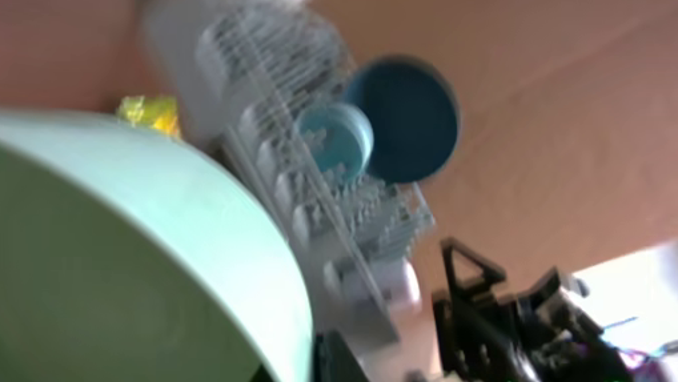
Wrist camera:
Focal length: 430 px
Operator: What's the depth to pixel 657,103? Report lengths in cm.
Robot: Approximately 85 cm
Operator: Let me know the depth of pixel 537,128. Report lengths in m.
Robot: Approximately 0.91 m
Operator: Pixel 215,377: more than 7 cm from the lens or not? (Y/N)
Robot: Y
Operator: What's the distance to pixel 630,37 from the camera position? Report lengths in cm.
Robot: Approximately 84 cm
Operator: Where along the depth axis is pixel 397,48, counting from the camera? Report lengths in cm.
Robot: Approximately 95 cm
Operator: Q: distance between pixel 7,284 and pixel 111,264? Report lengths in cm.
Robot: Approximately 3 cm
